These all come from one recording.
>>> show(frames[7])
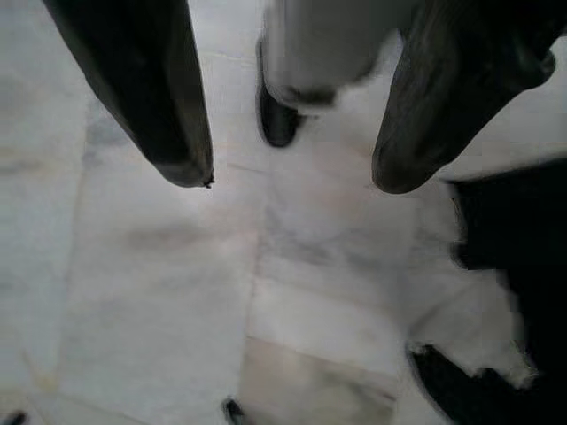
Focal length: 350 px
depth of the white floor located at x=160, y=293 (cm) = 60.7
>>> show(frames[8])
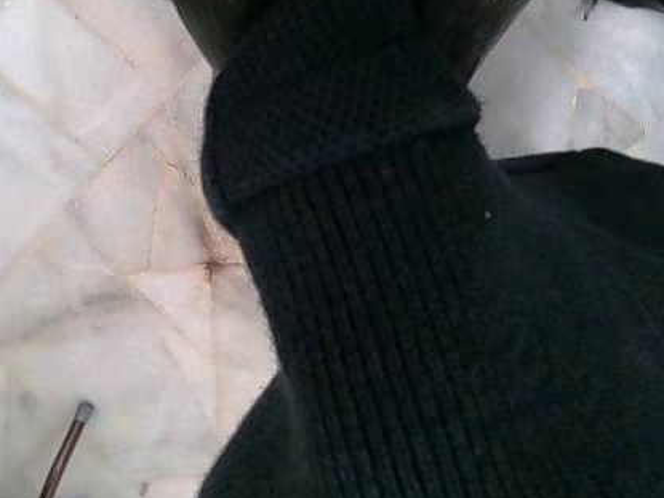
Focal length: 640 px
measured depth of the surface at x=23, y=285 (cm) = 95.7
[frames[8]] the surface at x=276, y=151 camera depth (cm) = 6.0
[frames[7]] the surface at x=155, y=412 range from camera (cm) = 62.5
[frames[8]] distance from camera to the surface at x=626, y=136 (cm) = 77.1
